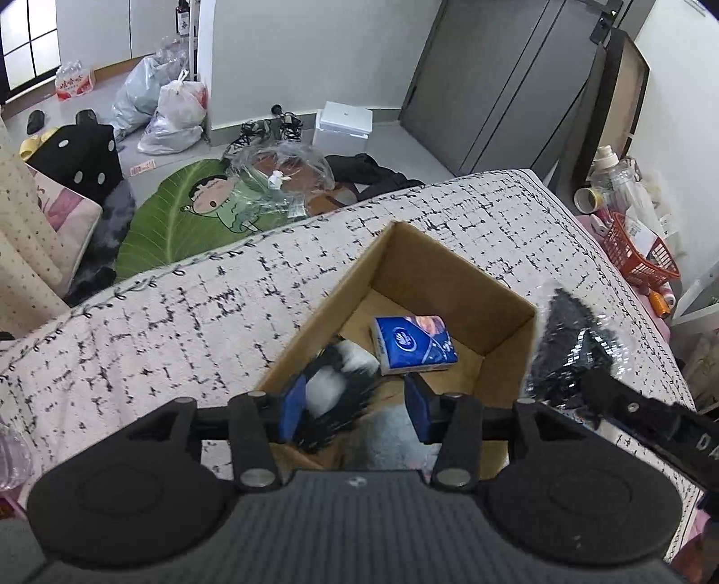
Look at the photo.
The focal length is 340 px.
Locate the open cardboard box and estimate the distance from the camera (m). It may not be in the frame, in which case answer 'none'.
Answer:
(454, 274), 0.282 meters
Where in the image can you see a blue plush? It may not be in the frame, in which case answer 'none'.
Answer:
none
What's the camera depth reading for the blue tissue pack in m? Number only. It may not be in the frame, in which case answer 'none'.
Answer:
0.287
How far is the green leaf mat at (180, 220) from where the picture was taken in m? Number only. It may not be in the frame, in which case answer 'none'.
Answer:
0.885
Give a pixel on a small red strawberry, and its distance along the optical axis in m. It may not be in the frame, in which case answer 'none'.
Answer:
none
